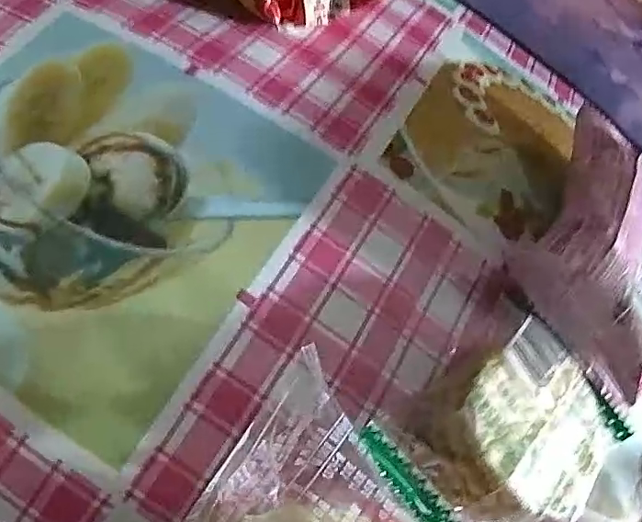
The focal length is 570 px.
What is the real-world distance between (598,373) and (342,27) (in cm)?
16.0

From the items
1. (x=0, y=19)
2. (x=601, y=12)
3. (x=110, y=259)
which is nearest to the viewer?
(x=110, y=259)

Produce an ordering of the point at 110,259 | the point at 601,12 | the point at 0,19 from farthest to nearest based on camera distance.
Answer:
1. the point at 601,12
2. the point at 0,19
3. the point at 110,259

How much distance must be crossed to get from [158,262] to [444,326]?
86mm

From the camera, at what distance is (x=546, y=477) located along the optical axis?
13.4 cm

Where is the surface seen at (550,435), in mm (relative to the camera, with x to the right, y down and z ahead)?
(64, 44, 140)

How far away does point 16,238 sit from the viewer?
0.14 metres

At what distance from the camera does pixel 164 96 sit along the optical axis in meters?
0.17

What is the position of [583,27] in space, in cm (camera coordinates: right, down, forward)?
(13.2, -12.1, 24.3)

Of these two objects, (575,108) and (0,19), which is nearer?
(0,19)

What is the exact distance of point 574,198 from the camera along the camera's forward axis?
0.584 feet

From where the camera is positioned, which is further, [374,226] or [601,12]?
[601,12]

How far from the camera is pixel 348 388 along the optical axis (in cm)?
14.8

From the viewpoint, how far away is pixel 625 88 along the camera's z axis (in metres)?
0.25

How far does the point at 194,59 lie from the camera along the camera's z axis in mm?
183

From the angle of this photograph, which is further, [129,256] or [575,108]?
[575,108]

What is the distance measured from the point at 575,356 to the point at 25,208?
16.7 cm

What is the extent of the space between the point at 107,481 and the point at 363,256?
9.6cm

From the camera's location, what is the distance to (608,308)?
0.16 meters

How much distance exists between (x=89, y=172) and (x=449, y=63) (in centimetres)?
15.5

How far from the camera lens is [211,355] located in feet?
0.46

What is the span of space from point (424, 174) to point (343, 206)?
3.7cm

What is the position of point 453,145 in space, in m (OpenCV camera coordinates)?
(0.050, -0.044, 0.206)
